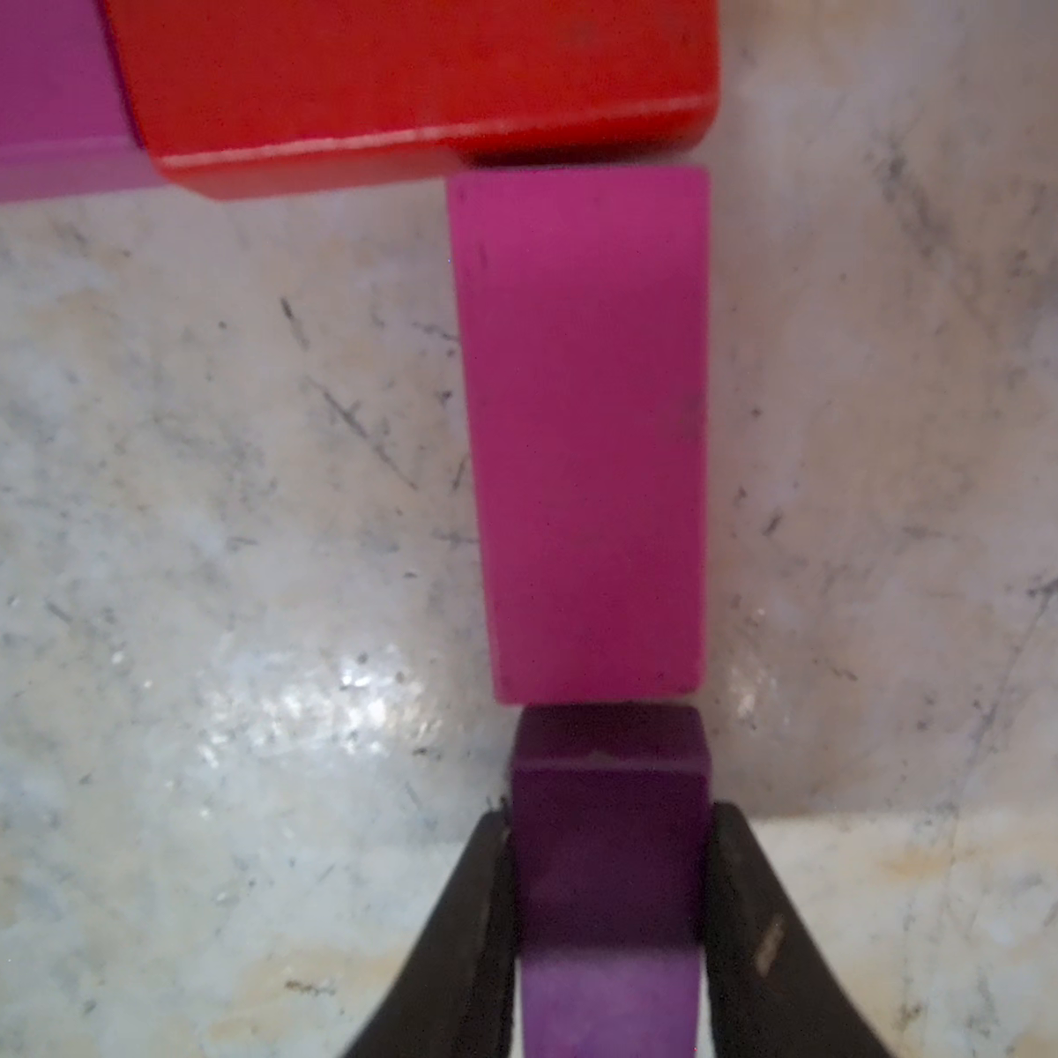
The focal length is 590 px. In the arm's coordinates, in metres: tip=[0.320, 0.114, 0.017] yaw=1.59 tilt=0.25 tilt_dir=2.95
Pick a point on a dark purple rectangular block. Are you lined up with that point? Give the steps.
Dark purple rectangular block: at (606, 999)
Where the gripper would land: (604, 861)
Offset right in the image ≈ 0.001 m
Offset up in the image ≈ -0.020 m
Image right, in the arm's axes = (cos(yaw), sin(yaw)) = (cos(1.59), sin(1.59)) = (-0.019, 1.000)
Image up, in the arm's axes = (-sin(yaw), cos(yaw)) = (-1.000, -0.019)
Move = offset right × image right + offset up × image up = 0.001 × (-0.019, 1.000) + (-0.020) × (-1.000, -0.019) = (0.020, 0.001) m
Goal = tip + move = (0.320, 0.114) + (0.020, 0.001) = (0.340, 0.115) m
Length of the move = √(0.020² + 0.001²) = 0.02002 m
Lined up (within 0.02 m)? 0.02002 ≥ 0.02, so no
